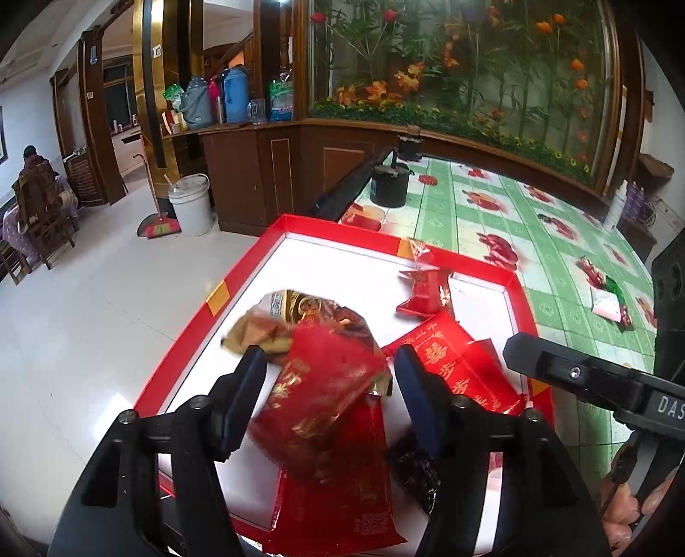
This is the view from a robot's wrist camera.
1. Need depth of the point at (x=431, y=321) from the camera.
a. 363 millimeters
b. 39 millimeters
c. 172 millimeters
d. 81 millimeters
c. 172 millimeters
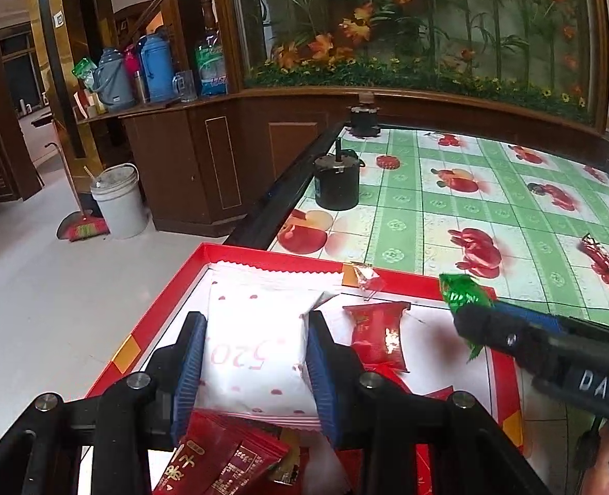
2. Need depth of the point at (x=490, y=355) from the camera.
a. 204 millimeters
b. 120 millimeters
a. 204 millimeters
